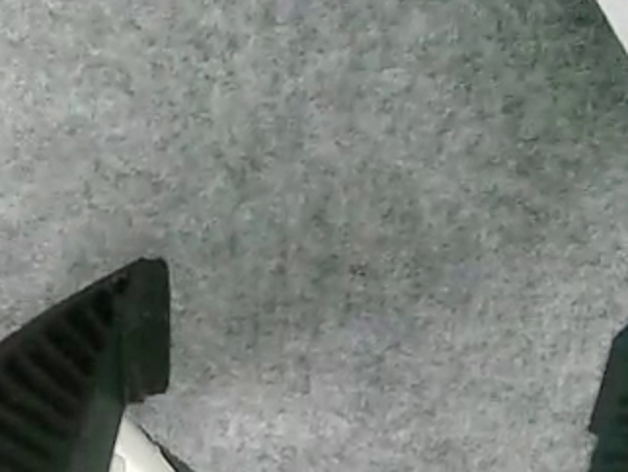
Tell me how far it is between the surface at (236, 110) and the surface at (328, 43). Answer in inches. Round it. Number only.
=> 1
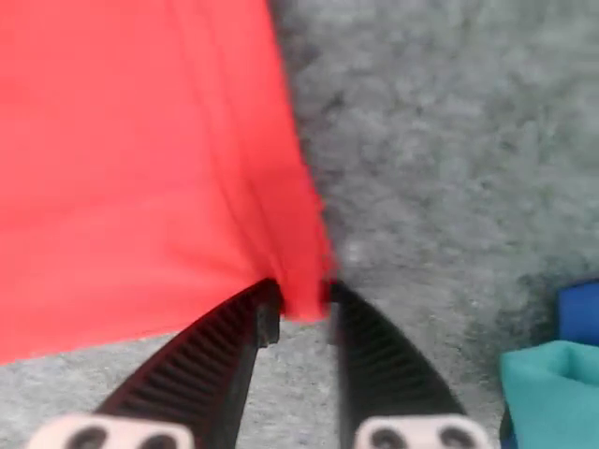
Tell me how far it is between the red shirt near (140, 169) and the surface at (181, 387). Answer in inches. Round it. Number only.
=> 2
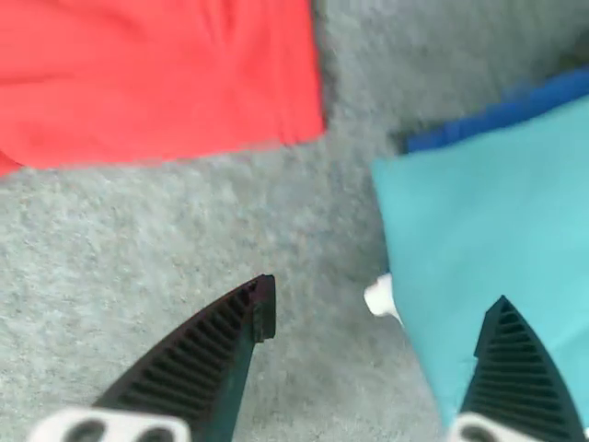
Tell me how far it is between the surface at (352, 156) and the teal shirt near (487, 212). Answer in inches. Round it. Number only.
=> 3
